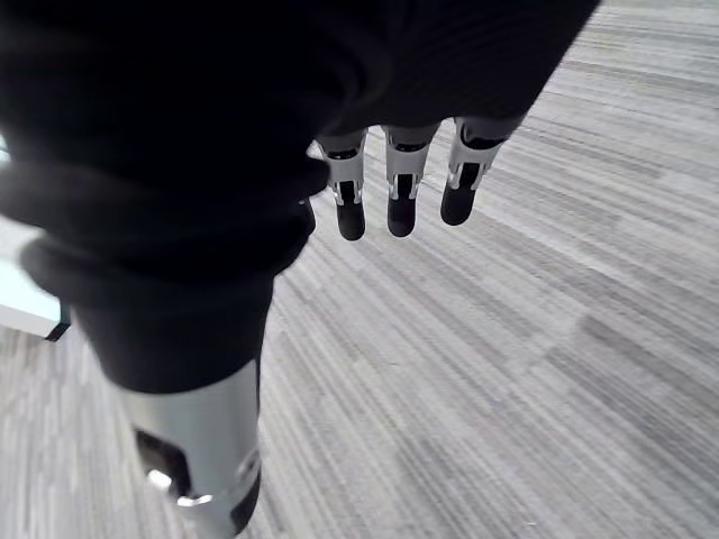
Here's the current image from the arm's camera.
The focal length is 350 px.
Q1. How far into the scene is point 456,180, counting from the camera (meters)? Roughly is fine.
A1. Roughly 0.19 meters from the viewpoint.

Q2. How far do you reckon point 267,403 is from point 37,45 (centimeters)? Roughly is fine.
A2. Somewhere around 59 centimeters.

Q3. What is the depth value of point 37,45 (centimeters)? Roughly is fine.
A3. Point 37,45 sits about 7 centimeters away.

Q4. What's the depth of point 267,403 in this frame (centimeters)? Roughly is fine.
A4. 60 centimeters.

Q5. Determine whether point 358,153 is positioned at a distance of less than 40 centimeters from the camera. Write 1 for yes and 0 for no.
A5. 1

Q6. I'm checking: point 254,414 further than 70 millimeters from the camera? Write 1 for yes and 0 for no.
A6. 1

